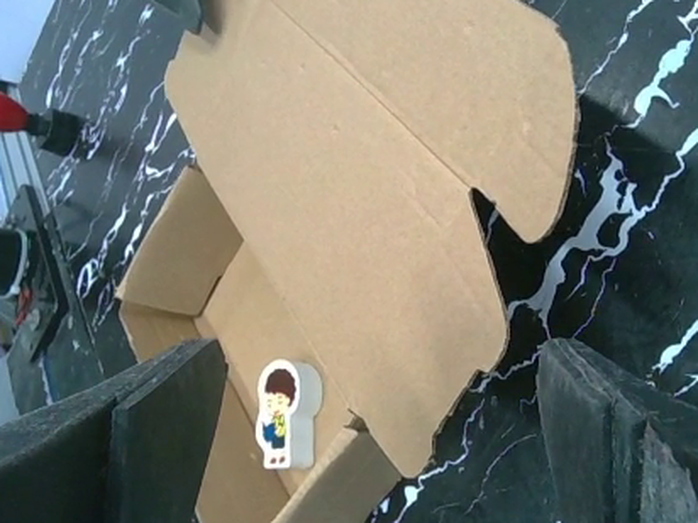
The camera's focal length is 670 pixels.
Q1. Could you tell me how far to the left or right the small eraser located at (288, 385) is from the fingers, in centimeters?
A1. 4.8 cm to the left

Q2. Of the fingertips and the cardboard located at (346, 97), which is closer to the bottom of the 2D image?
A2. the fingertips

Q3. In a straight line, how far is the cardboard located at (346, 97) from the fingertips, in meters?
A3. 0.122 m

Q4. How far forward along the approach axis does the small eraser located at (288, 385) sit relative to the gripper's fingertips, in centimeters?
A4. 7.7 cm

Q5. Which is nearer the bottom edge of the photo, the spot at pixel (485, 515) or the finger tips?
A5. the spot at pixel (485, 515)

